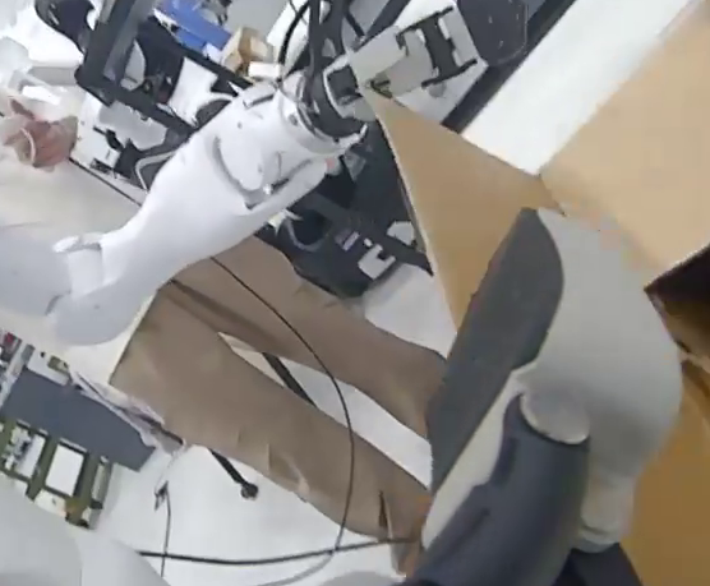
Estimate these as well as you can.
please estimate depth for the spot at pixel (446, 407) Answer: Estimated at 0.10 meters.
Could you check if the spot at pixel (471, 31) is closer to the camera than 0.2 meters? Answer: no
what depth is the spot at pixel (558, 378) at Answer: About 0.09 meters.
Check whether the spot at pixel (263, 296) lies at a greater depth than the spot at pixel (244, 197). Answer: yes
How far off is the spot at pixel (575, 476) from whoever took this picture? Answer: Looks like 0.08 meters.
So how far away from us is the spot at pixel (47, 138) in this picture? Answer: About 0.83 meters from the camera.
